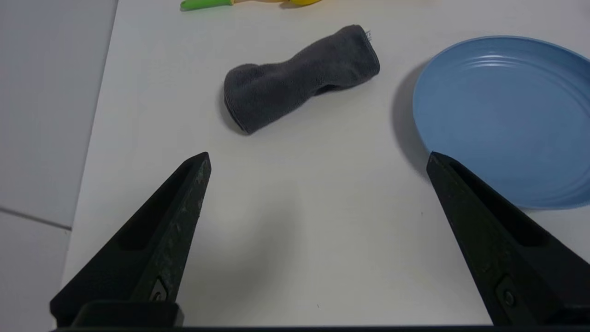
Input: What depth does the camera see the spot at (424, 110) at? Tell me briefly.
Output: Seen from the camera, the spot at (424, 110) lies at a depth of 30.6 cm.
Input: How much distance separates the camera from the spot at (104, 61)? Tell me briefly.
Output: The spot at (104, 61) has a depth from the camera of 40.4 cm.
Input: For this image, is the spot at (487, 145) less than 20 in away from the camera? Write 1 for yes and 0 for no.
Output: 1
